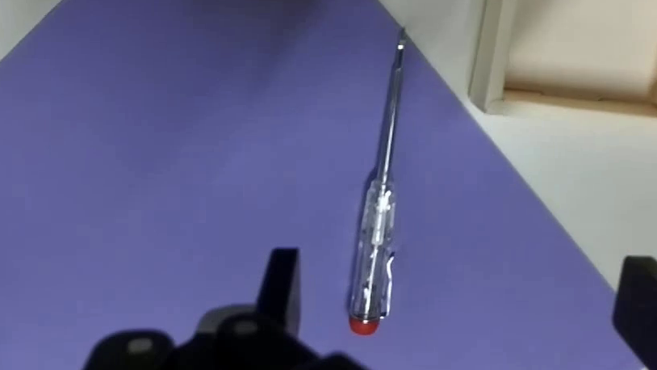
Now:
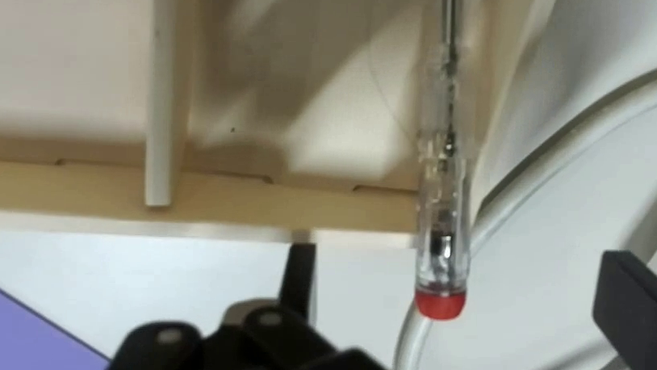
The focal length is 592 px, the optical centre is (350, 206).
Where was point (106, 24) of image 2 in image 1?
[648, 11]
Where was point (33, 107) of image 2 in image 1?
[596, 64]
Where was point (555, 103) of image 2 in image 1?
out of view
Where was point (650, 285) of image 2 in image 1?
on the gripper
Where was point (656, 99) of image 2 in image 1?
out of view
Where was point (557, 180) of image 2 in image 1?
out of view
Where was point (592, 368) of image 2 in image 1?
out of view
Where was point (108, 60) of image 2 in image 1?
[644, 33]
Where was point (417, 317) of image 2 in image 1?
out of view
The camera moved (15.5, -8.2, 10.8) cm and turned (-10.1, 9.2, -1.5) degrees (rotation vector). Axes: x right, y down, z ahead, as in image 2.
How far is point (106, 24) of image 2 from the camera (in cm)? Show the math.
In image 1: (648, 11)
Lens distortion: small
Corrected for the turn = (648, 11) rotated by (10.1, -9.2, 1.5) degrees = (560, -88)
Parallax in x = 560 - 106 = 454 px
Pixels from centre = 560 - 350 = 210 px
Depth = (focal length * move right - pixels from centre * move ahead) / parallax = (592 * 15.5 - 210 * 10.8) / 454 = (9176 - 2268) / 454 = 6908 / 454 = 15.2 cm
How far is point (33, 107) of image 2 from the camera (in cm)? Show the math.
In image 1: (596, 64)
Lens distortion: small
Corrected for the turn = (596, 64) rotated by (10.1, -9.2, 1.5) degrees = (506, -36)
Parallax in x = 506 - 33 = 473 px
Pixels from centre = 506 - 350 = 156 px
Depth = (focal length * move right - pixels from centre * move ahead) / parallax = (592 * 15.5 - 156 * 10.8) / 473 = (9176 - 1684.8) / 473 = 7491.2 / 473 = 15.8 cm
